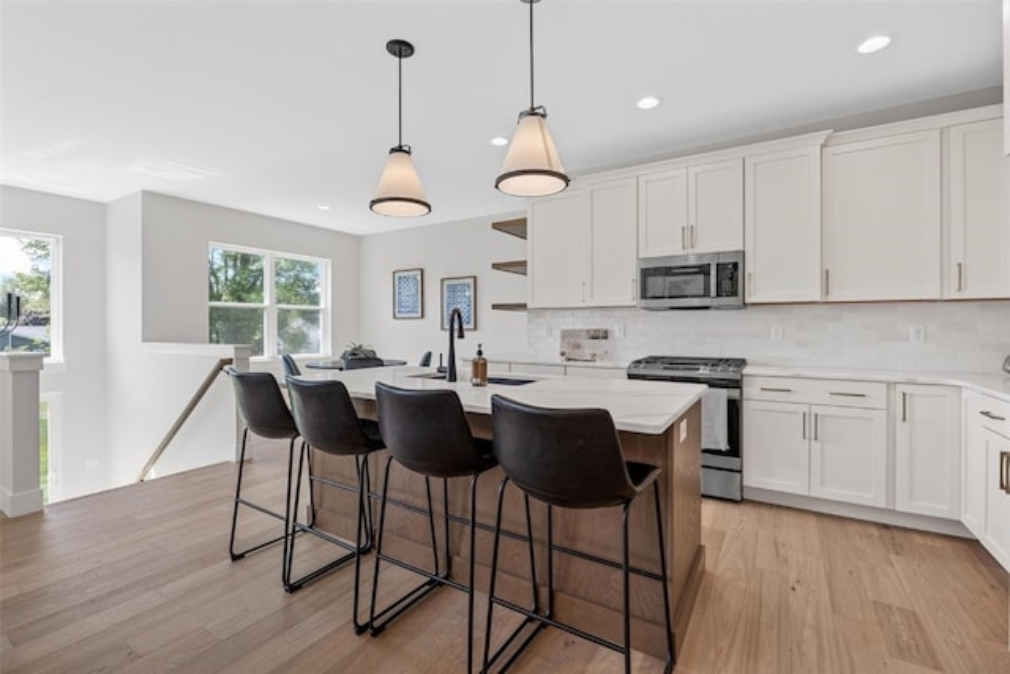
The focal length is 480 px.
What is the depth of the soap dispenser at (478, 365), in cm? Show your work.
Opposite edges: (479, 344), (479, 386)
True size ≈ 20.8 cm
Size in the image = 386 − 344 = 42 px
Depth = focal length × true size ÷ size in the image = 480 × 20.8 ÷ 42 = 237.7 cm
